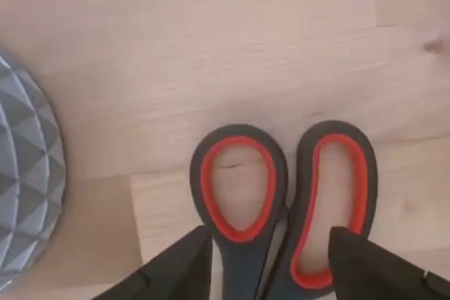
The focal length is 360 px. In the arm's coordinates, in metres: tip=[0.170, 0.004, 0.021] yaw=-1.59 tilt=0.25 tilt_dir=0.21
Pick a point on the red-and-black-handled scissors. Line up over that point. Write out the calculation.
Red-and-black-handled scissors: at (279, 205)
Where the gripper would land: (276, 218)
Gap right in the image ≈ 0.001 m
Gap up in the image ≈ 0.005 m
Image right, in the arm's axes = (cos(yaw), sin(yaw)) = (cos(-1.59), sin(-1.59)) = (-0.019, -1.000)
Image up, in the arm's axes = (-sin(yaw), cos(yaw)) = (1.000, -0.019)
Move = gap right × image right + gap up × image up = 0.001 × (-0.019, -1.000) + 0.005 × (1.000, -0.019) = (0.005, -0.001) m
Target = tip + move = (0.170, 0.004) + (0.005, -0.001) = (0.175, 0.003) m
Length of the move = √(0.005² + (-0.001)²) = 0.005 m
Lined up already (within 0.02 m)? 0.005 < 0.02, so yes
